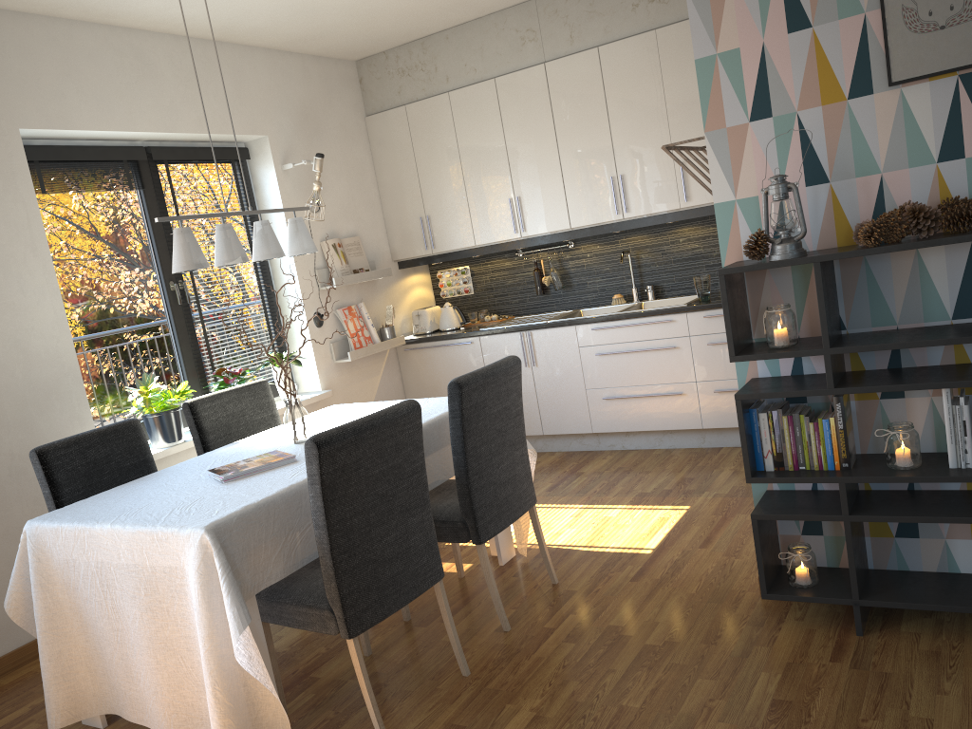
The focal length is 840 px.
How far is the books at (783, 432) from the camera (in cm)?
274.8
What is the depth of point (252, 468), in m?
3.036
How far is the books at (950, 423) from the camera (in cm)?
250.0
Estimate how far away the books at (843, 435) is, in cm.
265.1
